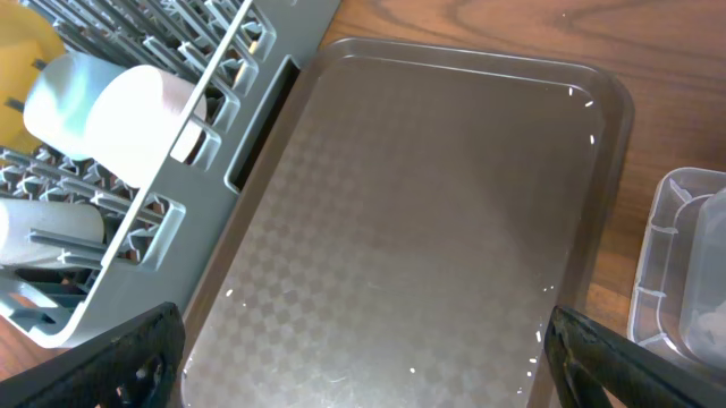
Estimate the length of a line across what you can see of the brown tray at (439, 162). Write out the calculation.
True span ~ 31.0 cm
Edge pixels: (232, 216), (593, 260)
Apparent span = sqrt((593 - 232)**2 + (260 - 216)**2) = 364 px
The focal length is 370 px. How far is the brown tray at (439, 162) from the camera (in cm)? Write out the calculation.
Distance = focal length * true span / apparent span = 370 * 31.0 / 364 = 31.5 cm
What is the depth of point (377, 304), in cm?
30.0
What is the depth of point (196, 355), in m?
0.333
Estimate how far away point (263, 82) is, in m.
0.360
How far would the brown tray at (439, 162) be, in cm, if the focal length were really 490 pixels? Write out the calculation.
Distance = focal length * true span / apparent span = 490 * 31.0 / 364 = 41.7 cm
